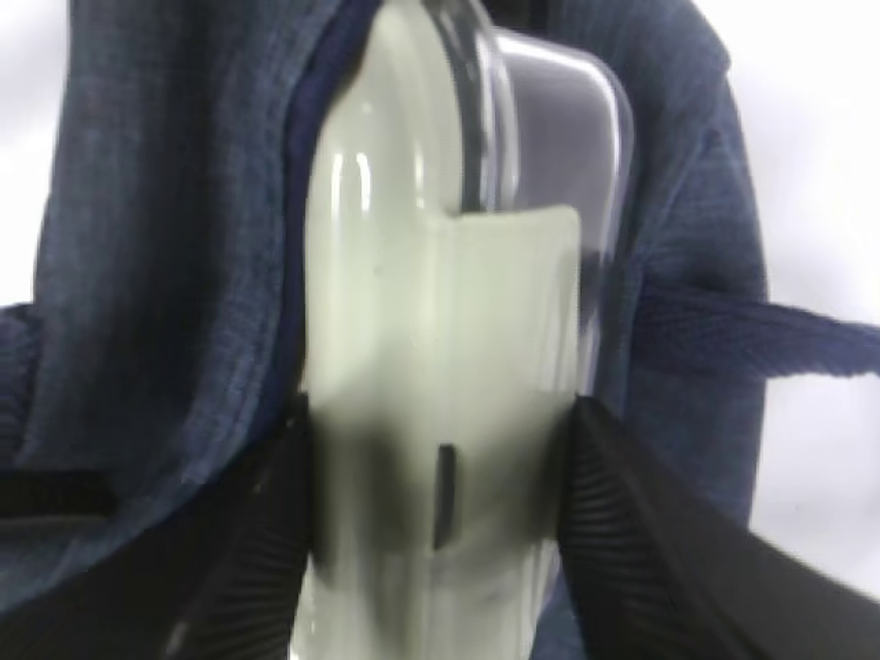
What's the planar correction from the current tool axis to the lunch box at <442, 358>? Tell me briefly.
Correction is 0.0 cm to the right and 2.8 cm up.
